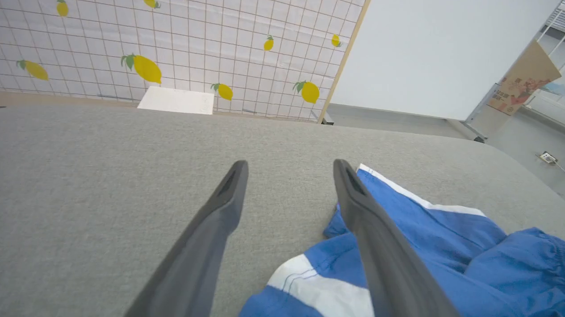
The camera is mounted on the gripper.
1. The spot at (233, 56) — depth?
739mm
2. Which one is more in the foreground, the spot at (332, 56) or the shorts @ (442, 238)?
The shorts @ (442, 238)
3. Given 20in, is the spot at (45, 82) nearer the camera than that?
No
